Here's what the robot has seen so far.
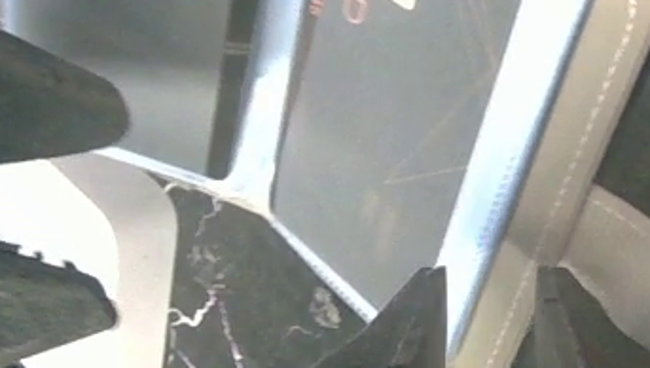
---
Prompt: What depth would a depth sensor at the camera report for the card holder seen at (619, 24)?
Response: I'd estimate 0.132 m.

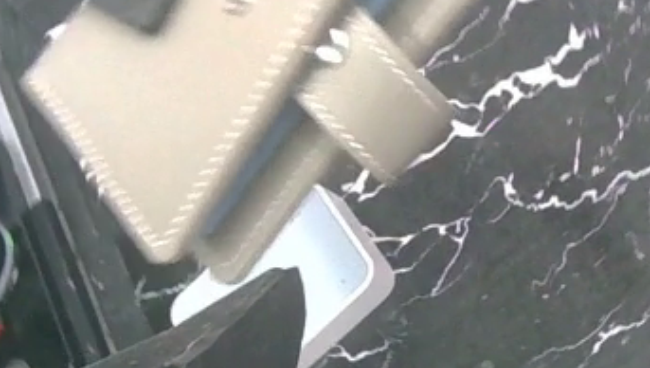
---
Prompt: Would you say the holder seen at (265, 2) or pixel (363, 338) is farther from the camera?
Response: Looks like pixel (363, 338).

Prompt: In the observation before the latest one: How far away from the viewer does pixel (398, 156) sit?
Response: Maybe 0.172 m.

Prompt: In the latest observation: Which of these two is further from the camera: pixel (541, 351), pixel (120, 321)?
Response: Farther: pixel (120, 321)

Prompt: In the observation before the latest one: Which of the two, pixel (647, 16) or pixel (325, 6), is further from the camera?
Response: I think pixel (325, 6).

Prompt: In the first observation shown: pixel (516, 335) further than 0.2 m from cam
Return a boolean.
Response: false

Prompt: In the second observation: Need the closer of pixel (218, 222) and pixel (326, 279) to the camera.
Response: Pixel (218, 222), it seems.

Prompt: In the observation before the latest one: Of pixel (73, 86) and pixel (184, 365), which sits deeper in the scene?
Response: Pixel (184, 365) is the farther one.

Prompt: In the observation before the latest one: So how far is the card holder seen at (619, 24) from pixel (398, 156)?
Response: Around 0.056 m, point to point.

